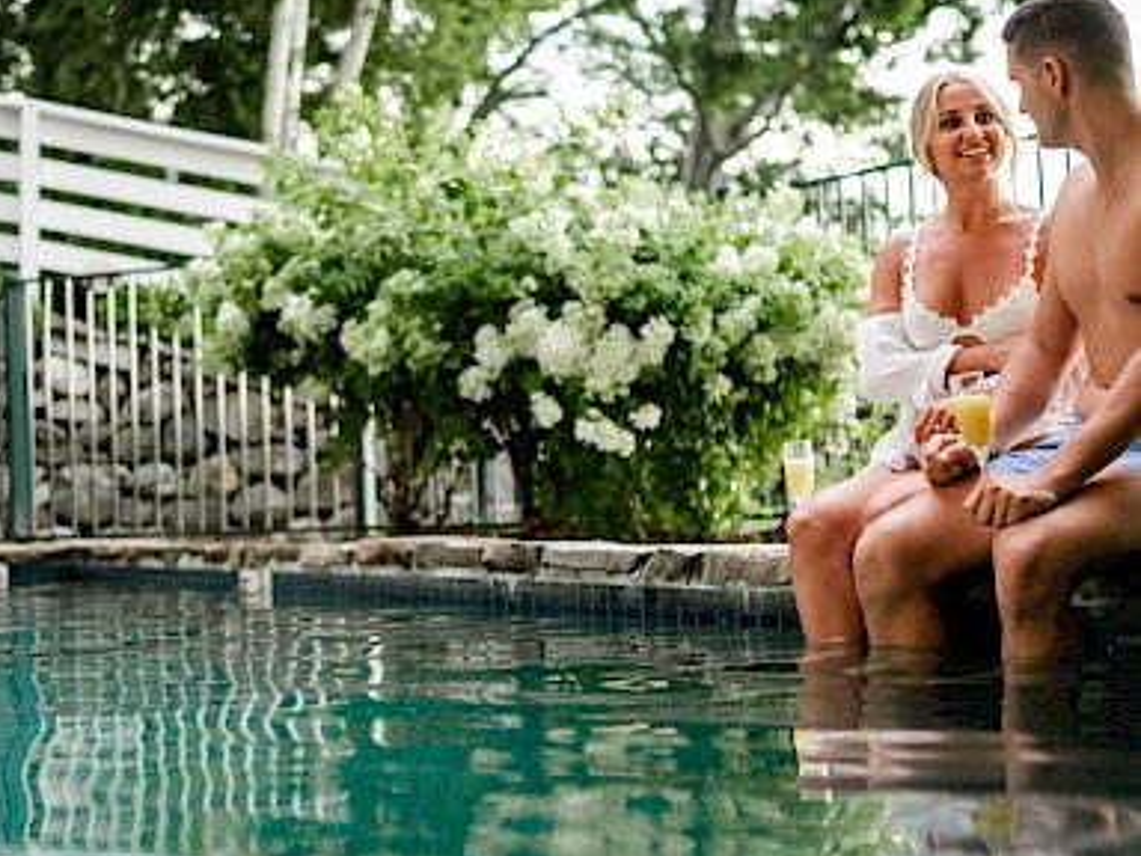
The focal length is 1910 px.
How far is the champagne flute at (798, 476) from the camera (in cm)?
562.5
